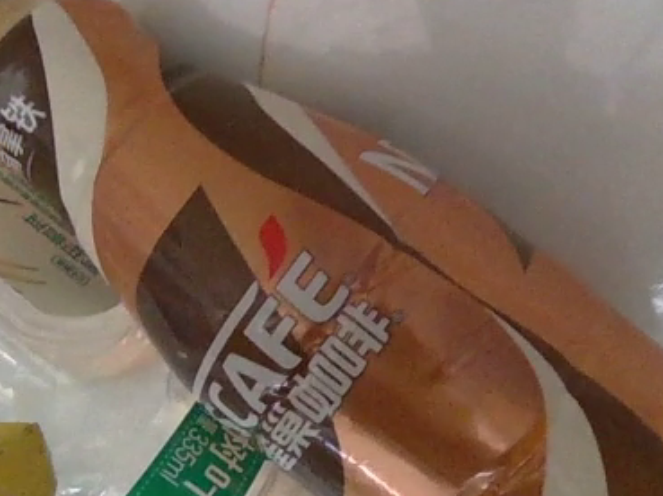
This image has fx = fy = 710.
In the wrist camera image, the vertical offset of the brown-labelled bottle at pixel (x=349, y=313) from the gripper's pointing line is 13 mm up.
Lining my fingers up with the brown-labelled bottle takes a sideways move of 7 mm to the left.
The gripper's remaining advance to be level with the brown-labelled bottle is 15 mm.
